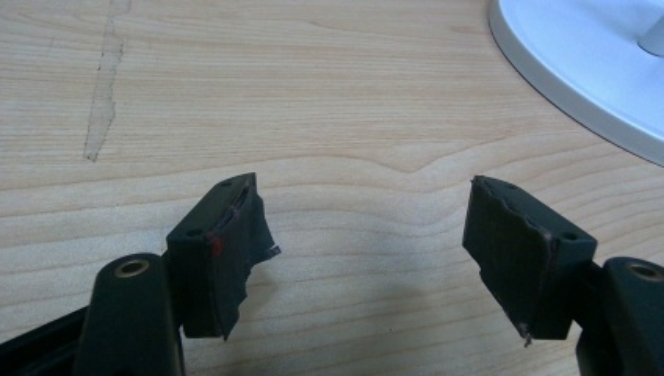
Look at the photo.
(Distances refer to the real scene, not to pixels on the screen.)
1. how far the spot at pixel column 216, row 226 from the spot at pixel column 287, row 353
around 5.3 centimetres
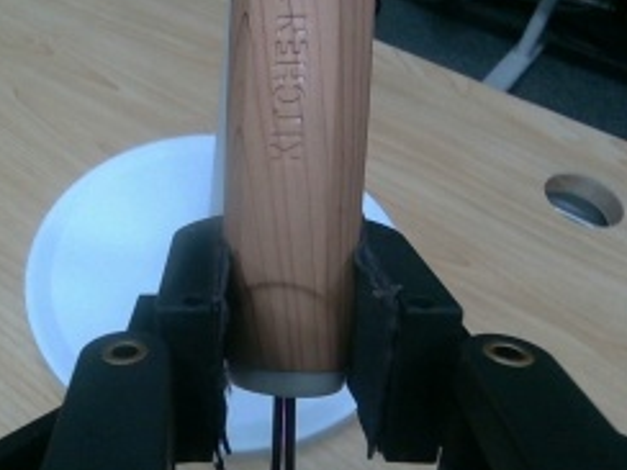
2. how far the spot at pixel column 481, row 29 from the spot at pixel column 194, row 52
around 152.9 centimetres
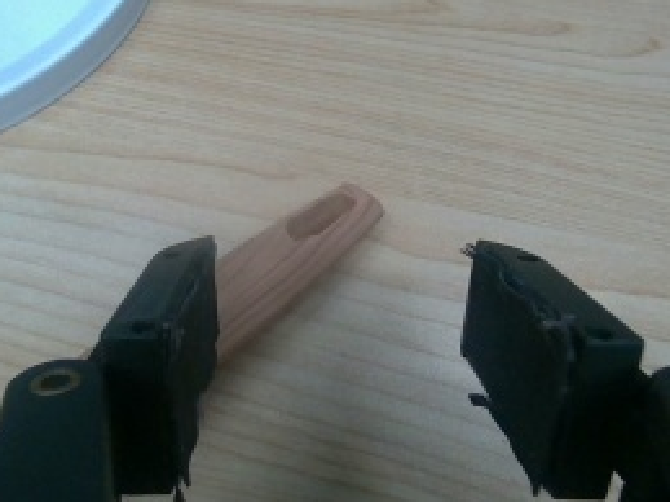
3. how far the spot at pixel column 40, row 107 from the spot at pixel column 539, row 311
around 16.7 centimetres
